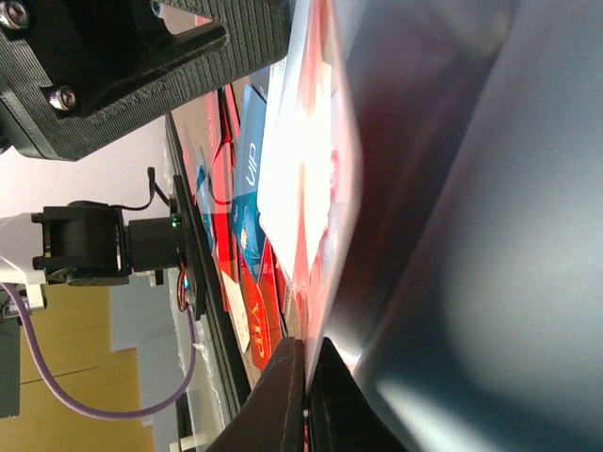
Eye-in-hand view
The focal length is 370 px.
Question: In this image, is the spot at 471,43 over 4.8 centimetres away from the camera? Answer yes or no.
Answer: Yes.

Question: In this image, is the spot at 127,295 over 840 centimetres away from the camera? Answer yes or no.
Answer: No.

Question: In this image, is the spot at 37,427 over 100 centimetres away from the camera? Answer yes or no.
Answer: Yes.

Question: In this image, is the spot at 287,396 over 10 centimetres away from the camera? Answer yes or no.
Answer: No.

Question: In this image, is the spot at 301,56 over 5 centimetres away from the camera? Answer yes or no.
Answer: Yes.

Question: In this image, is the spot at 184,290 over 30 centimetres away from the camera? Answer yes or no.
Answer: Yes.

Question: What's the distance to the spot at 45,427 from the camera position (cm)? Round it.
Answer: 223

